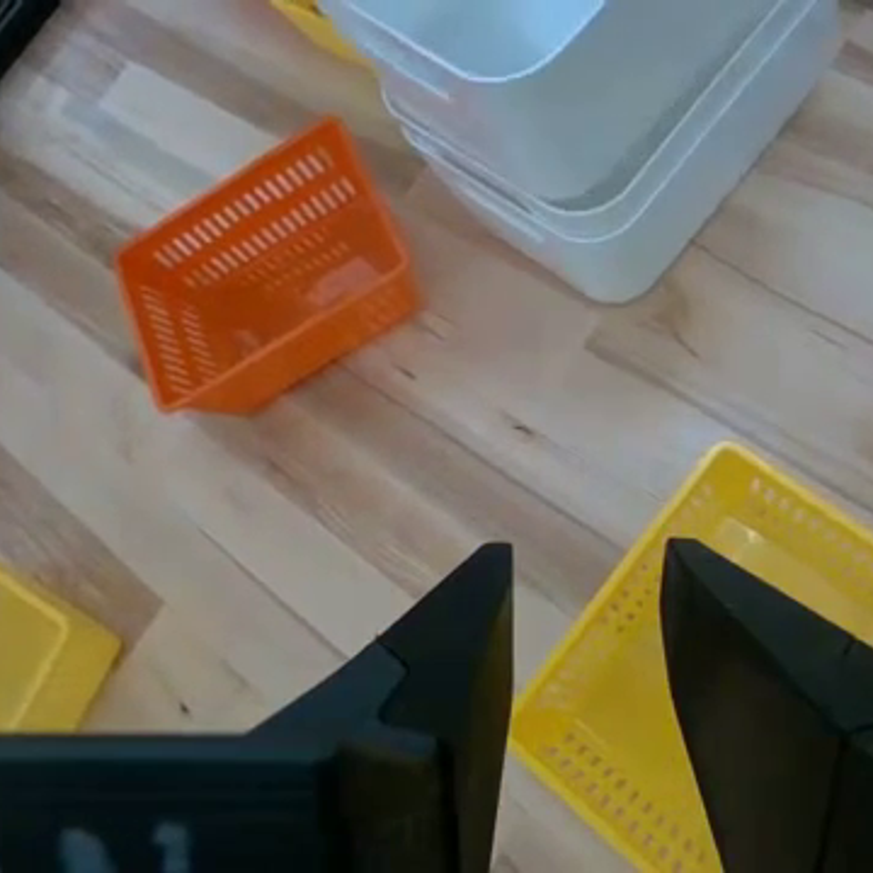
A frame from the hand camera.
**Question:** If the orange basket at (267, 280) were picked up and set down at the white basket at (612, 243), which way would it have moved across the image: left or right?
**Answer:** right

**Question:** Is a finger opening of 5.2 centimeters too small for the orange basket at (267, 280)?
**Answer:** yes

